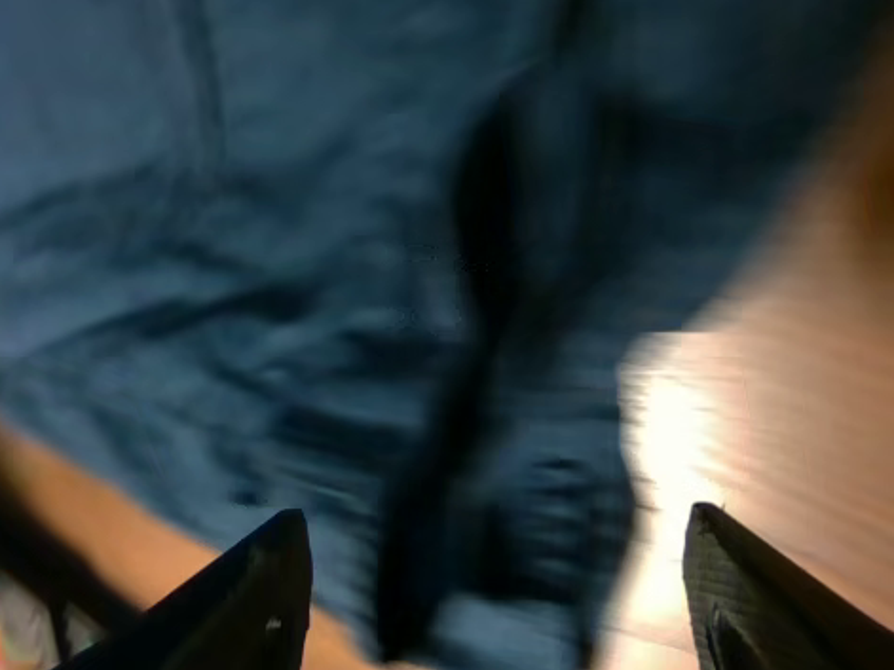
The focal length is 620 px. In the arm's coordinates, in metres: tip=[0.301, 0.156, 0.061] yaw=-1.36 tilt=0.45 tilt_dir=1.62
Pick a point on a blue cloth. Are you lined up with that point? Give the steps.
Blue cloth: at (329, 219)
Where the gripper would land: (616, 381)
Offset right in the picture ≈ -0.088 m
Offset up in the picture ≈ 0.033 m
Picture right, in the arm's axes = (cos(yaw), sin(yaw)) = (cos(-1.36), sin(-1.36)) = (0.209, -0.978)
Picture up, in the arm's axes = (-sin(yaw), cos(yaw)) = (0.978, 0.209)
Move = offset right × picture right + offset up × picture up = -0.088 × (0.209, -0.978) + 0.033 × (0.978, 0.209) = (0.014, 0.093) m
Goal = tip + move = (0.301, 0.156) + (0.014, 0.093) = (0.315, 0.249) m
Length of the move = √(0.014² + 0.093²) = 0.094 m
Lined up (within 0.02 m)? 0.094 ≥ 0.02, so no
